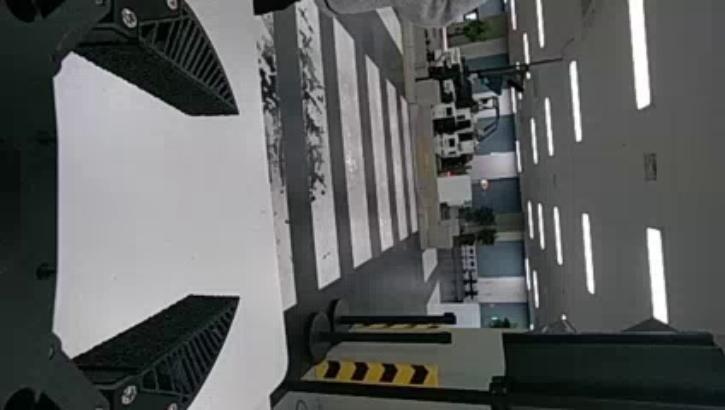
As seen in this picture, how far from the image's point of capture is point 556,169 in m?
7.70

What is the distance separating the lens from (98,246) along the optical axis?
38.3 cm

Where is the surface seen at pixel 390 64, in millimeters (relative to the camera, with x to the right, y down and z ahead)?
(325, -2028, 5386)

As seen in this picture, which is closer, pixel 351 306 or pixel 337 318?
pixel 337 318

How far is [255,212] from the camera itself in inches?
25.61

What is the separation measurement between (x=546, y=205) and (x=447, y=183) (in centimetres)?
263.8

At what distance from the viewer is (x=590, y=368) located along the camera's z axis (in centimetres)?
136.7

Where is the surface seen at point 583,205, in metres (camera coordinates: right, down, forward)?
(3.443, 0.039, 5.900)

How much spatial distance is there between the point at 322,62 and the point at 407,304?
3558 mm

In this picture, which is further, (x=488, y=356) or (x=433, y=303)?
(x=433, y=303)

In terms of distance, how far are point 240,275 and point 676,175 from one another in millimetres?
3739

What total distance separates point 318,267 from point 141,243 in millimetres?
2219

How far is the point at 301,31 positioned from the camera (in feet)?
8.65

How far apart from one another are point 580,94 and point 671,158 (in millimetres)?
2898

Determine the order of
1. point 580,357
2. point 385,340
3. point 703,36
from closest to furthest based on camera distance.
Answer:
1. point 580,357
2. point 385,340
3. point 703,36

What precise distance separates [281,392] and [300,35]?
230.3cm

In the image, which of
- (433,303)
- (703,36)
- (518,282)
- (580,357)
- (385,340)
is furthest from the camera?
(518,282)

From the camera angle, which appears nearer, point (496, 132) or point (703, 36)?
point (703, 36)

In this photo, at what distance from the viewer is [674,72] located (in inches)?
118.30

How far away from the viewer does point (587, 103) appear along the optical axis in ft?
17.41

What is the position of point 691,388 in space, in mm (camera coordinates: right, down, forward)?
(1101, 633, 1259)

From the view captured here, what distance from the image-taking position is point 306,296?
7.905 ft

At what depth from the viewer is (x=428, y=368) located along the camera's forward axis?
224.3cm
